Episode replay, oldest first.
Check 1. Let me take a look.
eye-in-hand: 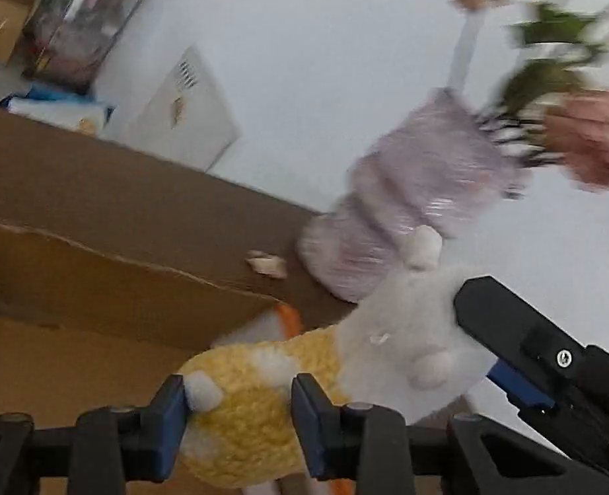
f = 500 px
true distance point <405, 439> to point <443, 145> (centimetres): 40.6
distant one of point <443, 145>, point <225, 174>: point <225, 174>
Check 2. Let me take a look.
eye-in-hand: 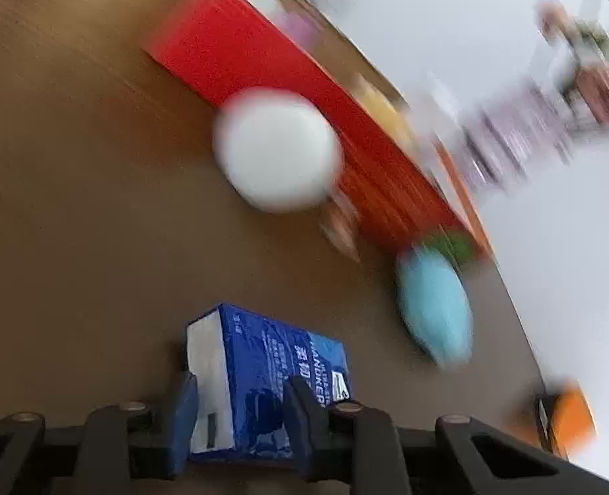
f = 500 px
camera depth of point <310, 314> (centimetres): 26.8
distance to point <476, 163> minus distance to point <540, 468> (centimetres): 67.9
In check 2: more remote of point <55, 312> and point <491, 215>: point <491, 215>
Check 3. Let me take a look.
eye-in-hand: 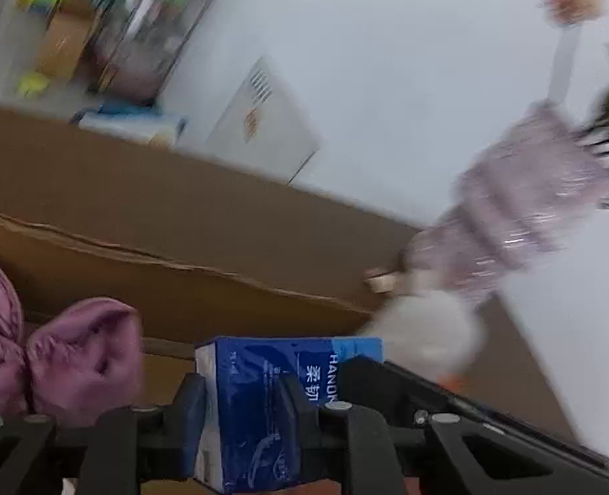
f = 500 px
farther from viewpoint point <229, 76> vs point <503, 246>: point <229, 76>
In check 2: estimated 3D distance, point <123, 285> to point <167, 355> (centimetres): 3.1
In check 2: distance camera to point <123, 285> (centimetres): 17.6
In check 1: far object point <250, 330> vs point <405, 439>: point <250, 330>
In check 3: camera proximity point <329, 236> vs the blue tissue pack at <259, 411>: blue tissue pack at <259, 411>
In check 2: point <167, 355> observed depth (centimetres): 17.4
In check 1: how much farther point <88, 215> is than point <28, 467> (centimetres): 28.3
